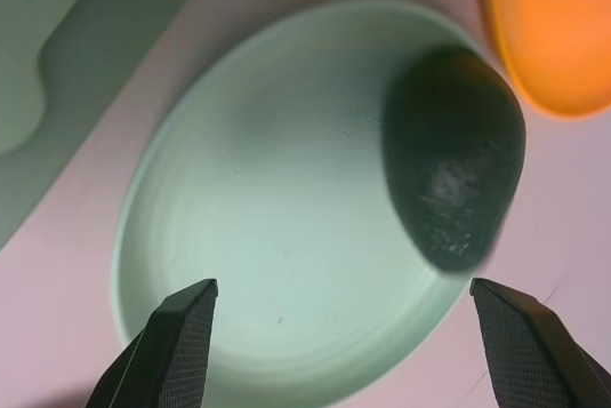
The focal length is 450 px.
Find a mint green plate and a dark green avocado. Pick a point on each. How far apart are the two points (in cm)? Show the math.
Mint green plate: pixel (256, 256), depth ≈ 19.5 cm
Dark green avocado: pixel (452, 153), depth ≈ 17.9 cm
Gap in the image plane ≈ 9.0 cm
Depth gap = 19.5 − 17.9 = 1.6 cm
Distance = √(gap in the image plane² + depth gap²) = √(9.0² + 1.6²) = 9.1 cm
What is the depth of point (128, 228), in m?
0.167
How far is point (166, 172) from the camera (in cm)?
16.2
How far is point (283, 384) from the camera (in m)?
0.236
